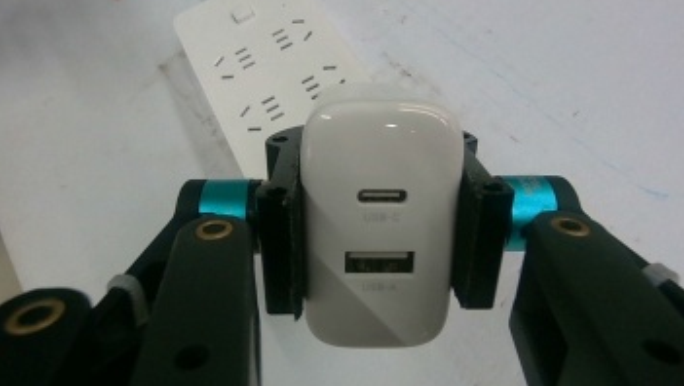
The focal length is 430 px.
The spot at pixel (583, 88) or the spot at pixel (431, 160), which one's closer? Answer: The spot at pixel (431, 160)
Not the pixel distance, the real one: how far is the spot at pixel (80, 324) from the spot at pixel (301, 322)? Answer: ~170mm
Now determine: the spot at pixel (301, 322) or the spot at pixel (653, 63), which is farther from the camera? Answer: The spot at pixel (653, 63)
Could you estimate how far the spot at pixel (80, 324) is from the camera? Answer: ~55mm
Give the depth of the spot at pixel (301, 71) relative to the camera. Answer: ~241mm
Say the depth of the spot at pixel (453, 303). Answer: ~212mm
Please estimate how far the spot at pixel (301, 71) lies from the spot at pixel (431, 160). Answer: ~171mm
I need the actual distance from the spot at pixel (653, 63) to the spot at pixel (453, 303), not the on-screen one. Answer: ~187mm
